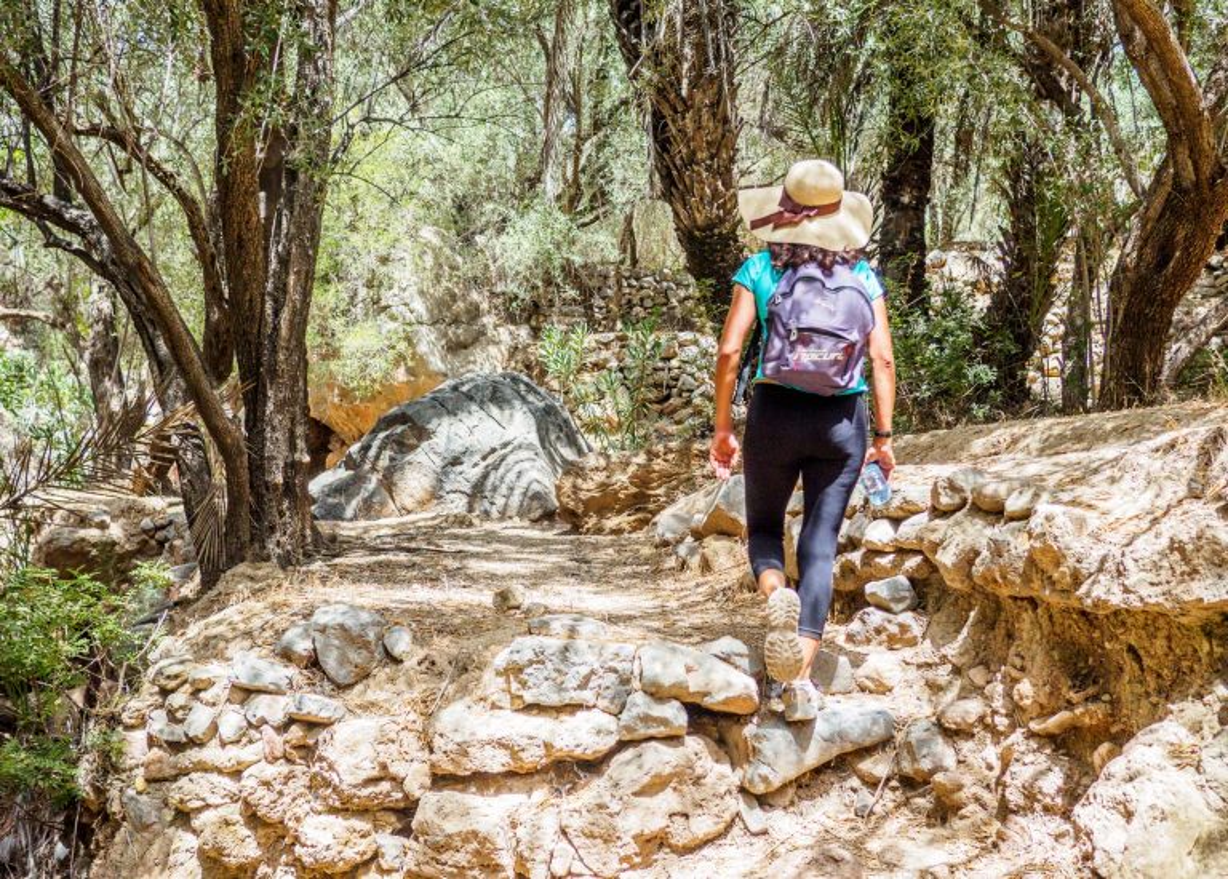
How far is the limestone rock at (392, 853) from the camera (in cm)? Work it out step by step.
Edges: (391, 833), (391, 873)
Actual size ≈ 13.7 cm
Size in the image = 873 - 833 = 40 px
Focal length ≈ 910 px
Depth = focal length × actual size / size in the image = 910 × 13.7 / 40 = 311.7 cm
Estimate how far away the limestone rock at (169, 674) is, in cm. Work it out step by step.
Edges: (148, 674), (190, 674)
Actual size ≈ 16.7 cm
Size in the image = 190 - 148 = 42 px
Depth = focal length × actual size / size in the image = 910 × 16.7 / 42 = 361.8 cm
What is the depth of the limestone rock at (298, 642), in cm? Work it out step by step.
Edges: (299, 622), (299, 667)
Actual size ≈ 17.5 cm
Size in the image = 667 - 622 = 45 px
Depth = focal length × actual size / size in the image = 910 × 17.5 / 45 = 353.9 cm
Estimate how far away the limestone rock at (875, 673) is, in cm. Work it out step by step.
Edges: (854, 673), (902, 673)
Actual size ≈ 17.1 cm
Size in the image = 902 - 854 = 48 px
Depth = focal length × actual size / size in the image = 910 × 17.1 / 48 = 324.2 cm
